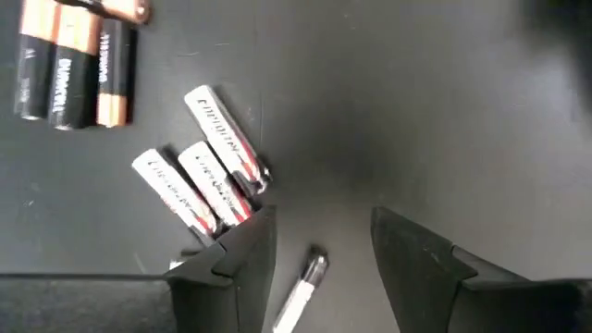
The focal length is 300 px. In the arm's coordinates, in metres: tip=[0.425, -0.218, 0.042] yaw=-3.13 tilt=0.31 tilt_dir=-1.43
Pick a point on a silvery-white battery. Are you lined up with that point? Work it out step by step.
Silvery-white battery: at (208, 175)
Going straight down, the gripper lands at: (323, 207)
Error right in the image ≈ -0.049 m
Error up in the image ≈ 0.016 m
Image right, in the arm's axes = (cos(yaw), sin(yaw)) = (cos(-3.13), sin(-3.13)) = (-1.000, -0.012)
Image up, in the arm's axes = (-sin(yaw), cos(yaw)) = (0.012, -1.000)
Move = error right × image right + error up × image up = -0.049 × (-1.000, -0.012) + 0.016 × (0.012, -1.000) = (0.049, -0.015) m
Target = tip + move = (0.425, -0.218) + (0.049, -0.015) = (0.474, -0.233) m
Length of the move = √(0.049² + (-0.015)²) = 0.051 m
Lined up (within 0.02 m)? 0.051 ≥ 0.02, so no
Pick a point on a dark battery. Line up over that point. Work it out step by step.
Dark battery: at (40, 17)
Going straight down, the gripper lands at: (323, 207)
Error right in the image ≈ -0.111 m
Error up in the image ≈ 0.078 m
Image right, in the arm's axes = (cos(yaw), sin(yaw)) = (cos(-3.13), sin(-3.13)) = (-1.000, -0.012)
Image up, in the arm's axes = (-sin(yaw), cos(yaw)) = (0.012, -1.000)
Move = error right × image right + error up × image up = -0.111 × (-1.000, -0.012) + 0.078 × (0.012, -1.000) = (0.112, -0.077) m
Target = tip + move = (0.425, -0.218) + (0.112, -0.077) = (0.537, -0.295) m
Length of the move = √(0.112² + (-0.077)²) = 0.136 m
Lined up before moving (within 0.02 m)? 0.136 ≥ 0.02, so no
